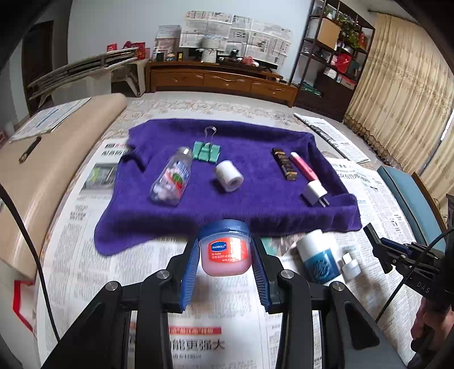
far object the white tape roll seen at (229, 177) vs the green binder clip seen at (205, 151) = The green binder clip
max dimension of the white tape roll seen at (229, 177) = 1.6 inches
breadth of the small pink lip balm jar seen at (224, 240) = 1.3 inches
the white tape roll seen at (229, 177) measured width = 1.1 inches
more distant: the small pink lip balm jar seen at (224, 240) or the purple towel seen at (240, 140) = The purple towel
